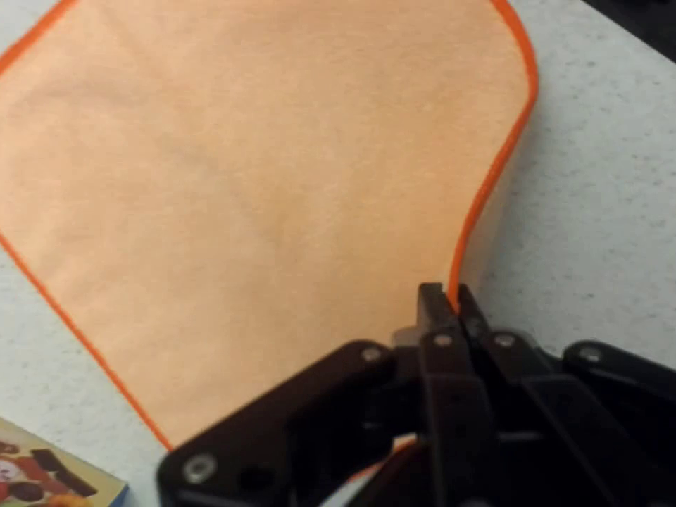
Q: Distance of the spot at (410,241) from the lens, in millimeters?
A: 244 mm.
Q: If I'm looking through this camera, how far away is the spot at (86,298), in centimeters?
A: 28.1 cm.
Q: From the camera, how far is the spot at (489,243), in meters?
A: 0.239 m.
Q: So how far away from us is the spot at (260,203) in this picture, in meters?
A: 0.253 m.
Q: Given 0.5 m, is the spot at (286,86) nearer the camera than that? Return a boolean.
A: True
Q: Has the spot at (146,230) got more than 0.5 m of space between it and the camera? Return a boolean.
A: False
